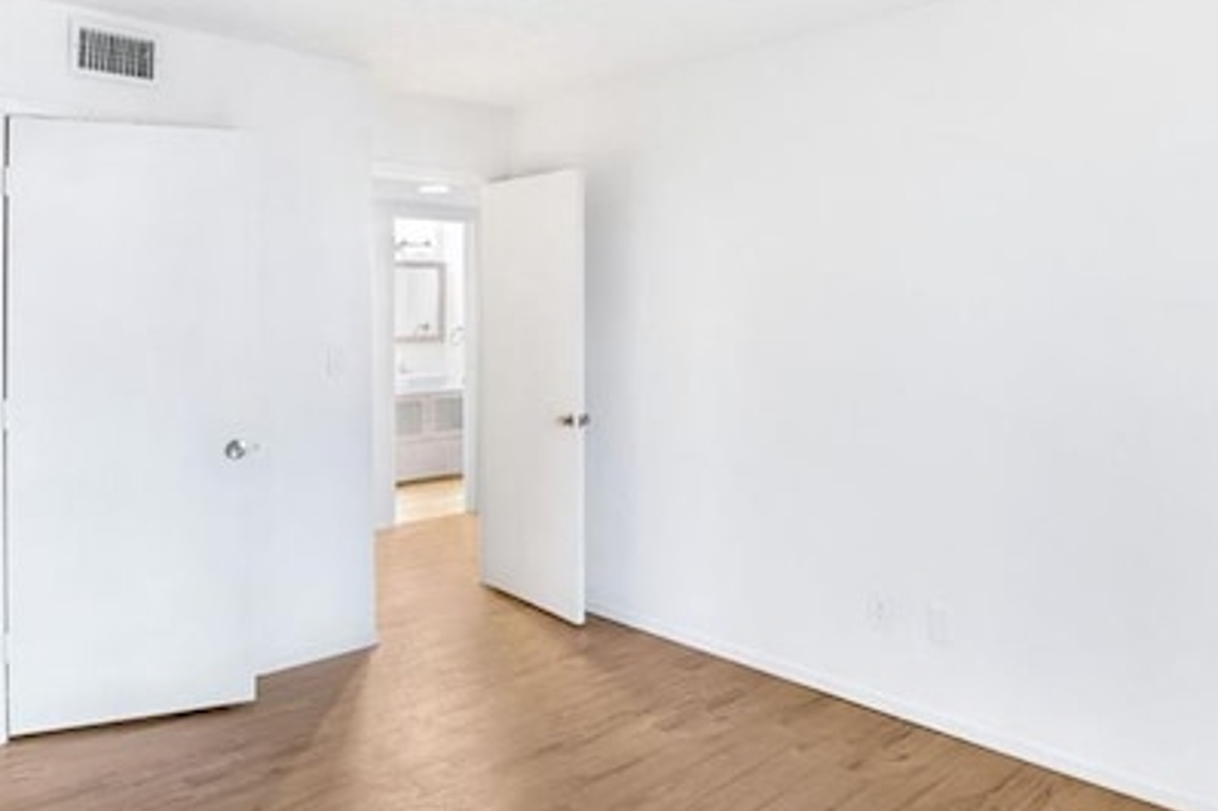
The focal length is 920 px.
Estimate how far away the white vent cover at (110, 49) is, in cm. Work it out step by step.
Edge pixels: (73, 47), (157, 60)
Real size ≈ 30.6 cm
Size in the image = √((157 − 73)² + (60 − 47)²) = 85 px
Depth = focal length × real size ÷ size in the image = 920 × 30.6 ÷ 85 = 331.2 cm
